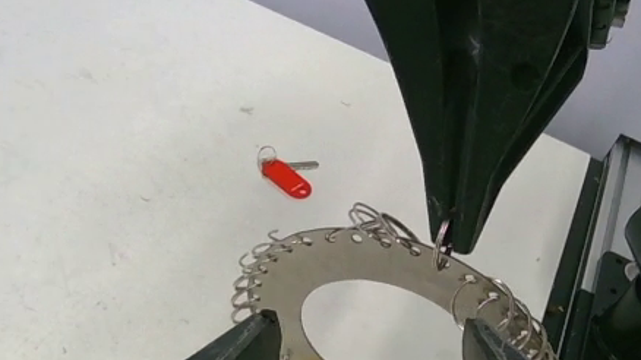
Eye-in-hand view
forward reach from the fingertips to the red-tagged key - 28.3 centimetres
